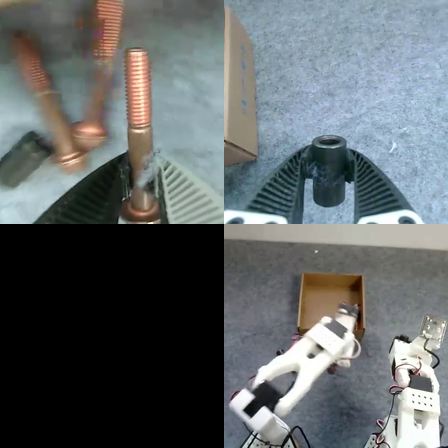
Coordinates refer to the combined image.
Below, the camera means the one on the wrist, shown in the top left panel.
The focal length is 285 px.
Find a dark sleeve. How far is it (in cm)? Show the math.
Position in the image: (23, 157)
Edges: (11, 149), (33, 172)
Span in pixels = sqrt((33 - 11)^2 + (172 - 149)^2) = 32 px
Actual span: about 1.7 cm
Distance = focal length * actual span / span in pixels = 285 * 1.7 / 32 = 15.1 cm
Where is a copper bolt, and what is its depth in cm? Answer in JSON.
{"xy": [137, 95], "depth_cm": 10.9}
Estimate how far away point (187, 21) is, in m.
0.13
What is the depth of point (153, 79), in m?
0.15
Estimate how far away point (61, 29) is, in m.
0.14
